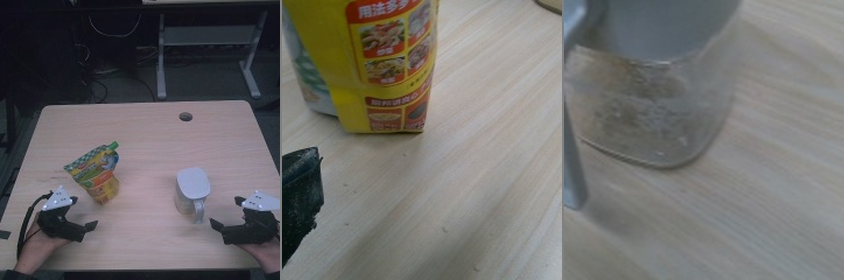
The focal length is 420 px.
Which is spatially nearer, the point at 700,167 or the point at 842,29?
the point at 700,167

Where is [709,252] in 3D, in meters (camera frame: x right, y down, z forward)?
(0.001, 0.044, 0.168)

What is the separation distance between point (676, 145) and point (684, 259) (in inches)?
1.82

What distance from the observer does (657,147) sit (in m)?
0.178

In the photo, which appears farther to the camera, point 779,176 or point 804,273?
point 779,176

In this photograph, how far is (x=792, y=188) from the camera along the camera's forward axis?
187mm

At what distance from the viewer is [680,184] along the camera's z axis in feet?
0.608

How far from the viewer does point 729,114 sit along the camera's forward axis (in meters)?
0.209

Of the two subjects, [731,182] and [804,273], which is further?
[731,182]

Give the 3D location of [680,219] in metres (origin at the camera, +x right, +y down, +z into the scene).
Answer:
(-0.010, 0.033, 0.176)

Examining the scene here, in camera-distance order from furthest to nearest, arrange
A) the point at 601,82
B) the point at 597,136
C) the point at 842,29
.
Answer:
the point at 842,29 > the point at 597,136 > the point at 601,82

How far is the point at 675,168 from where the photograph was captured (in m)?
0.190

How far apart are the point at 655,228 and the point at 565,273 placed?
1.55 inches

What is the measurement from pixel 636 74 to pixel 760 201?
0.075m

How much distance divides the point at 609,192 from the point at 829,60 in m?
0.137

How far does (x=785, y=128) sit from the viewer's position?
0.206 meters

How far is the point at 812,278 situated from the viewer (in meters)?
0.165

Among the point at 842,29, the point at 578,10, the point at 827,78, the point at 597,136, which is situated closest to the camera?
the point at 578,10

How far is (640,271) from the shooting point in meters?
0.162

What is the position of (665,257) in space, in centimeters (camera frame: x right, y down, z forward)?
(-1.6, 4.6, 16.6)

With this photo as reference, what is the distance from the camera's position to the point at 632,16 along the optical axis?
0.408 feet

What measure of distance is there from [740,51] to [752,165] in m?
0.075

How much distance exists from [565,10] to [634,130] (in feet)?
0.214
